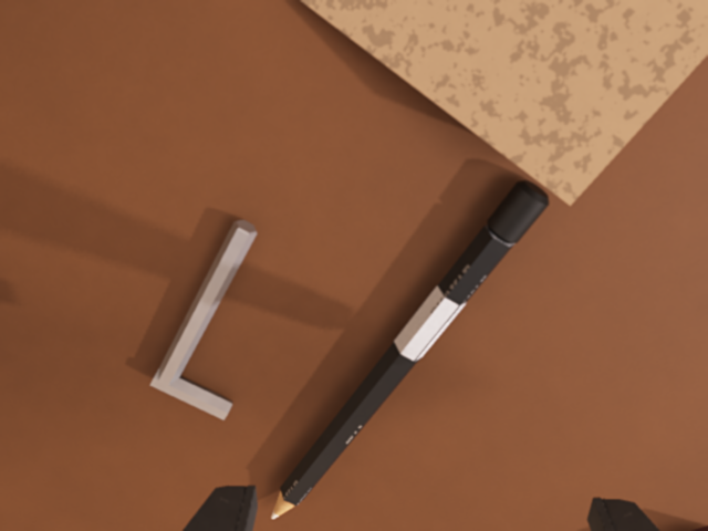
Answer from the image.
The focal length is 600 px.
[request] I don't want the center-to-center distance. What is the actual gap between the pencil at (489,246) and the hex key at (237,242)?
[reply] 0.02 m
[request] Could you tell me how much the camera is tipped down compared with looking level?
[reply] 60 degrees
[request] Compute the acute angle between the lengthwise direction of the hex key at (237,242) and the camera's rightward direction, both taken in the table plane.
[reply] 61 degrees
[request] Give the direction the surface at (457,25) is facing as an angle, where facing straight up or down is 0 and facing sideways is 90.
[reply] 17 degrees
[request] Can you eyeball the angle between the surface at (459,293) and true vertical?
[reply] 89 degrees
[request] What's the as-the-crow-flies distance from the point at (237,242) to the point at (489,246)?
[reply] 0.05 m
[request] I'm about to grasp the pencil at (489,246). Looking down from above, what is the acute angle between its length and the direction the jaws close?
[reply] 60 degrees
